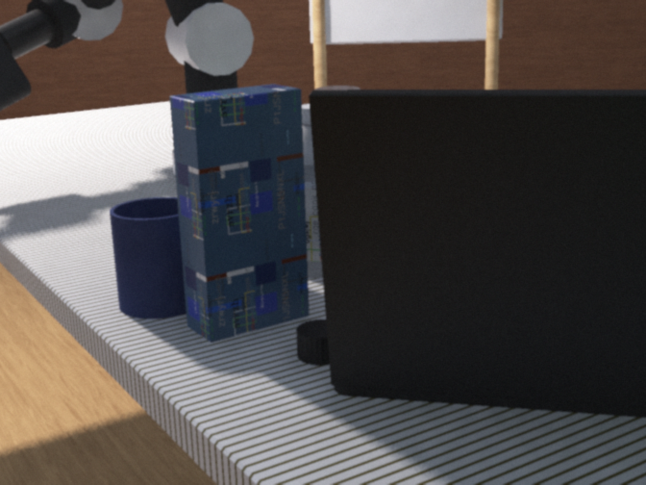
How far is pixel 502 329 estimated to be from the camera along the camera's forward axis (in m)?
0.521

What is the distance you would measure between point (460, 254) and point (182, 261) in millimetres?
267

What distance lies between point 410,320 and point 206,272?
0.172 meters

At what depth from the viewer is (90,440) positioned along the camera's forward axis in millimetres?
1746

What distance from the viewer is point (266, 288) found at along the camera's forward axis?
2.196ft

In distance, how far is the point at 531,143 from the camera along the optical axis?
0.466m

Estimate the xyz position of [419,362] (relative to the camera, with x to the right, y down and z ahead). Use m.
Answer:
(0.058, 0.071, 0.543)

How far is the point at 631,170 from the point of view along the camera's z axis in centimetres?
46.2

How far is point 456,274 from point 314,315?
209 mm

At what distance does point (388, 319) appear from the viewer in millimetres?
533

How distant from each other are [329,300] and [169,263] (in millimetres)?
197

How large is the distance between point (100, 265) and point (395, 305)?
1.283 feet

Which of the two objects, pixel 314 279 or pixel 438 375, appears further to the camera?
pixel 314 279

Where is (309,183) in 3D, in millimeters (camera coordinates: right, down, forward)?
(-12, -49, 756)

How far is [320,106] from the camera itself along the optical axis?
0.480 metres

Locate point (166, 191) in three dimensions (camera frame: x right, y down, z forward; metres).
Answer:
(-0.188, -0.062, 1.098)

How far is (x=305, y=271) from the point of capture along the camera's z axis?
68.6 cm

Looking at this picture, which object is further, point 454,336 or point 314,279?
point 314,279

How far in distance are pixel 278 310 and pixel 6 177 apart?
2.155ft

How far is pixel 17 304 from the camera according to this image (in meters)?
2.466
